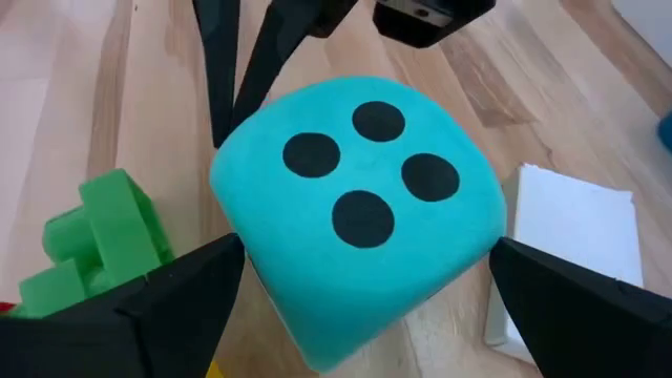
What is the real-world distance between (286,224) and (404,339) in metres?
0.098

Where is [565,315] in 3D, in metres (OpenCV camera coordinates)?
(0.052, 0.028, 0.076)

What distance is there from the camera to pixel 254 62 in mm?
121

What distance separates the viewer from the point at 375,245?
0.288 feet

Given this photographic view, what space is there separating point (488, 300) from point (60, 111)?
26.2 centimetres

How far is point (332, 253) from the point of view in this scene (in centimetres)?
8.6

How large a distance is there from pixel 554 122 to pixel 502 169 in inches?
2.44

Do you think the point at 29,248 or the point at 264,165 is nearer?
the point at 264,165

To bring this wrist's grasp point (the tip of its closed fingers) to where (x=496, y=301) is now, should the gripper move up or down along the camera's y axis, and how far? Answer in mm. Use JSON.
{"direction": "down", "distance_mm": 33}

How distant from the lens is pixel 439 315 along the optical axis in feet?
0.527

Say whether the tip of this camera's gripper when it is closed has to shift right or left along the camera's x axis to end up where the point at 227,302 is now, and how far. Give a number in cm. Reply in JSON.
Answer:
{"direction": "left", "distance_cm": 4.1}

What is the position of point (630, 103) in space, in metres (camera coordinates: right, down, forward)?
(0.212, -0.062, 0.243)

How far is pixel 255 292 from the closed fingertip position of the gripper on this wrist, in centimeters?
7.6

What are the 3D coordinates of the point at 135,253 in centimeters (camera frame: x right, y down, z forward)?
(-7.8, 2.5, 13.3)

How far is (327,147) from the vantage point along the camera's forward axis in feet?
0.335

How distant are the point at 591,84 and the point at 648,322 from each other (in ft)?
0.837

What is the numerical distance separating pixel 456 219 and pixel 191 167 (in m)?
0.150

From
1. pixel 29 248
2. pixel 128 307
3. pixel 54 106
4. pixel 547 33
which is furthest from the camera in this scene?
pixel 547 33

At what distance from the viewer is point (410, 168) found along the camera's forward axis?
10.0cm

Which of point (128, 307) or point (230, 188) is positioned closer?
point (128, 307)

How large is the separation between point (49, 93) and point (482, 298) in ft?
0.903

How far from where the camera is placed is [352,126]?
0.351 feet

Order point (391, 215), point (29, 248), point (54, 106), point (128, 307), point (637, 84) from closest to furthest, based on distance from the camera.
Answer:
point (128, 307)
point (391, 215)
point (29, 248)
point (54, 106)
point (637, 84)

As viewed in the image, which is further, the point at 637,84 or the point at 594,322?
the point at 637,84

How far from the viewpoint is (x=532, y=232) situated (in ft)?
0.537

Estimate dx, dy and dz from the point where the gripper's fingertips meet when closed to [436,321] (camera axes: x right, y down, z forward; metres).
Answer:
(0.036, 0.043, 0.050)

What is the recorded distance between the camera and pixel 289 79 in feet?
0.753
